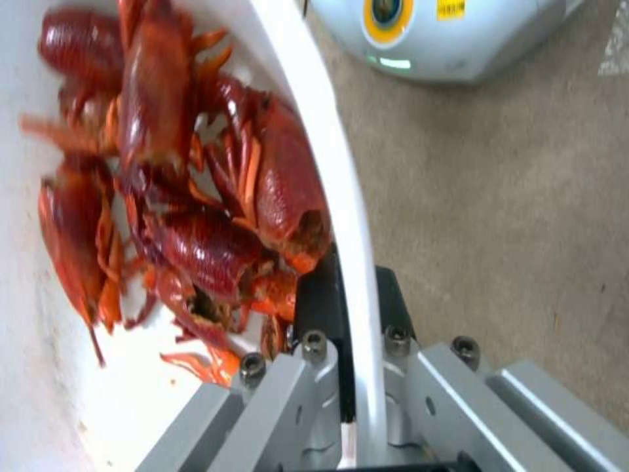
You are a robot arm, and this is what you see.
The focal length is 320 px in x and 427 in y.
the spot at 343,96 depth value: 0.88 metres.
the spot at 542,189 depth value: 0.67 metres.
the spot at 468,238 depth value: 0.75 metres.
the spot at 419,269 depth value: 0.83 metres.
